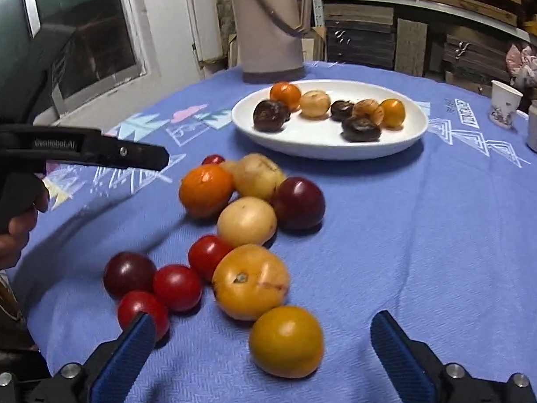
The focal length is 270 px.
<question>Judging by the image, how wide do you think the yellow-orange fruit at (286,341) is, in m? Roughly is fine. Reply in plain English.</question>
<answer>The yellow-orange fruit at (286,341) is roughly 0.04 m across.</answer>
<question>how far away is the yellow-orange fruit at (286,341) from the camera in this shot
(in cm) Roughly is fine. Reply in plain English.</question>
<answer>The yellow-orange fruit at (286,341) has a depth from the camera of 12 cm.</answer>
